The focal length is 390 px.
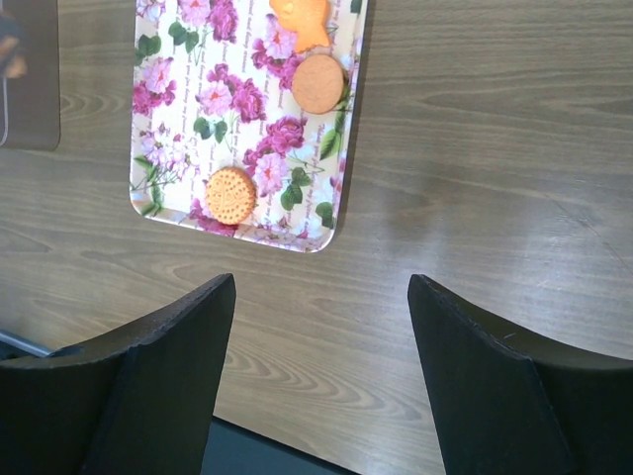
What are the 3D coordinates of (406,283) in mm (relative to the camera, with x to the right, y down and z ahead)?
(66, 33, 299)

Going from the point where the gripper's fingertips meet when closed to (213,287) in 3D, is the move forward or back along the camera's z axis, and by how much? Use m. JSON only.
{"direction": "back", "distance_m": 0.024}

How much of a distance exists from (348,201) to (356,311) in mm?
90

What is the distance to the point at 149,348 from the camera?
80 millimetres

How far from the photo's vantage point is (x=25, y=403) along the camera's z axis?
0.163 feet

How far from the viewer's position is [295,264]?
0.333 m

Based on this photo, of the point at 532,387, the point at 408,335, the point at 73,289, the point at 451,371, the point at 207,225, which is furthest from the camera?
the point at 73,289

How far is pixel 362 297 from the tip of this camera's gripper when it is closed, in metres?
0.171

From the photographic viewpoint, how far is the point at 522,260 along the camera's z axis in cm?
26.6

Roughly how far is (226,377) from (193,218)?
15.9cm

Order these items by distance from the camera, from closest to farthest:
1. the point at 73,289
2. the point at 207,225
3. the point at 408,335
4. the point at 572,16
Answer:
the point at 572,16 < the point at 408,335 < the point at 207,225 < the point at 73,289

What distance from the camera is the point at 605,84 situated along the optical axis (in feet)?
0.769

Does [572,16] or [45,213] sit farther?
[45,213]

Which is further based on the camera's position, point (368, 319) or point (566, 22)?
point (368, 319)

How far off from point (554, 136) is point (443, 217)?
0.087m

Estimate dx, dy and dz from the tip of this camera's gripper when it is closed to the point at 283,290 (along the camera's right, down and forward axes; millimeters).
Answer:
(-32, 27, 191)

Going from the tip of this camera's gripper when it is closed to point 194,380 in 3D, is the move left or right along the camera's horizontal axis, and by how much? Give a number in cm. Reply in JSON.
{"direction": "left", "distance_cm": 3.3}

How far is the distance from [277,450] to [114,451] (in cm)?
33.7

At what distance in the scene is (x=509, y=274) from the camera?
0.887 ft

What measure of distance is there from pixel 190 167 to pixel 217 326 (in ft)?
0.859

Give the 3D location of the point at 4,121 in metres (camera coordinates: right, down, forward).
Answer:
(-0.308, -0.116, 0.372)

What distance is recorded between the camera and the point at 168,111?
35.7 centimetres

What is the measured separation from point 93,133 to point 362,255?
313 mm

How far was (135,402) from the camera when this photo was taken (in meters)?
0.073

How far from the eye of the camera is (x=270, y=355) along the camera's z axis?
35.5cm

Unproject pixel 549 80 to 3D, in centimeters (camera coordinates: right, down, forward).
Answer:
(14.6, -10.2, 24.5)

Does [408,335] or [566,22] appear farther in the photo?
[408,335]
